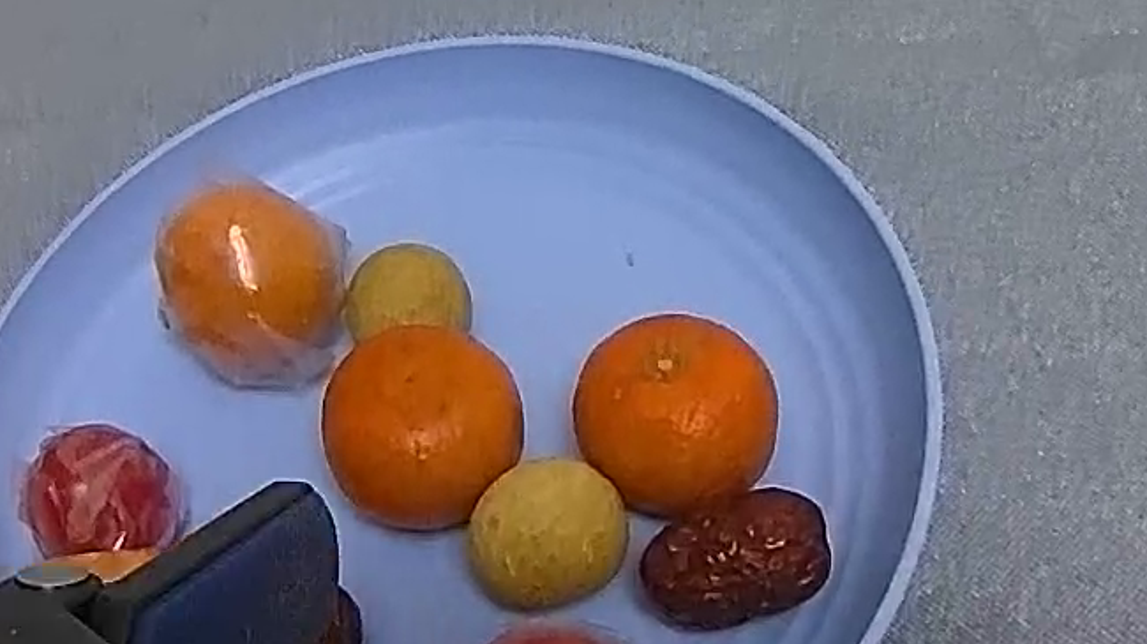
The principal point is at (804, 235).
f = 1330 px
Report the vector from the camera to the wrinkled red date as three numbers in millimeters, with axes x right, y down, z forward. (-4, 62, 219)
